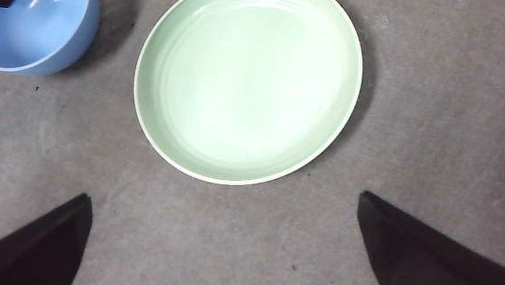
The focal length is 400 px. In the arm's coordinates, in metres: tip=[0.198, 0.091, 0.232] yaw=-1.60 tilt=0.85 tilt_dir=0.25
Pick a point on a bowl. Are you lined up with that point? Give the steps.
Bowl: pixel (35, 11)
Spot straight below the gripper: (308, 261)
Gap right in the picture ≈ -0.275 m
Gap up in the picture ≈ 0.262 m
Picture right, in the arm's axes = (cos(yaw), sin(yaw)) = (cos(-1.60), sin(-1.60)) = (-0.029, -1.000)
Picture up, in the arm's axes = (-sin(yaw), cos(yaw)) = (1.000, -0.029)
Move = gap right × picture right + gap up × picture up = -0.275 × (-0.029, -1.000) + 0.262 × (1.000, -0.029) = (0.270, 0.267) m
Goal = tip + move = (0.198, 0.091) + (0.270, 0.267) = (0.468, 0.358) m
Distance to move = √(0.270² + 0.267²) = 0.380 m
Lined up (within 0.02 m)? 0.380 ≥ 0.02, so no
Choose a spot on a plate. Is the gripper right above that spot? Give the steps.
Plate: pixel (250, 74)
Spot straight below the gripper: (308, 261)
Gap right in the picture ≈ -0.038 m
Gap up in the picture ≈ 0.159 m
Picture right, in the arm's axes = (cos(yaw), sin(yaw)) = (cos(-1.60), sin(-1.60)) = (-0.029, -1.000)
Picture up, in the arm's axes = (-sin(yaw), cos(yaw)) = (1.000, -0.029)
Move = gap right × picture right + gap up × picture up = -0.038 × (-0.029, -1.000) + 0.159 × (1.000, -0.029) = (0.160, 0.033) m
Goal = tip + move = (0.198, 0.091) + (0.160, 0.033) = (0.358, 0.124) m
Distance to move = √(0.160² + 0.033²) = 0.163 m
Lined up (within 0.02 m)? 0.163 ≥ 0.02, so no
